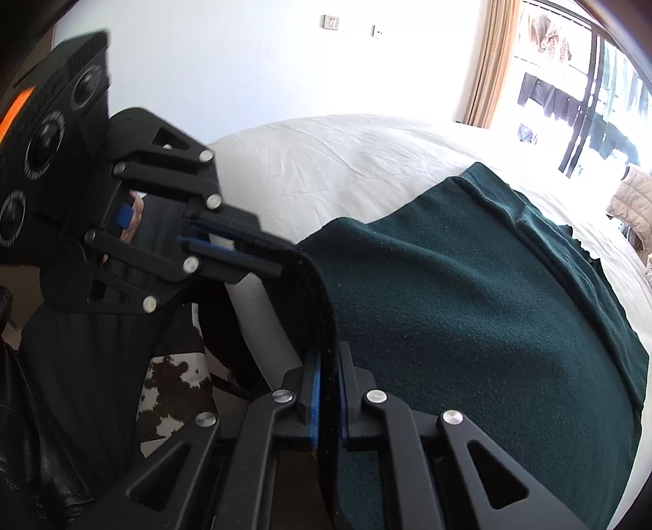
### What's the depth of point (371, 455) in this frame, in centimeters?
Approximately 10.8 centimeters.

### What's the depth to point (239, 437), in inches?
Point (239, 437) sits about 2.2 inches away.

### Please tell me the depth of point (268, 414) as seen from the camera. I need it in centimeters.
Depth: 6.8 centimeters.

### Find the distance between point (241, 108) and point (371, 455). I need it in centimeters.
Approximately 119.7 centimeters.

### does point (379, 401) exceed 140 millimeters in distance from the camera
No.

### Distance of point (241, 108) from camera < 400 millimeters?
No.

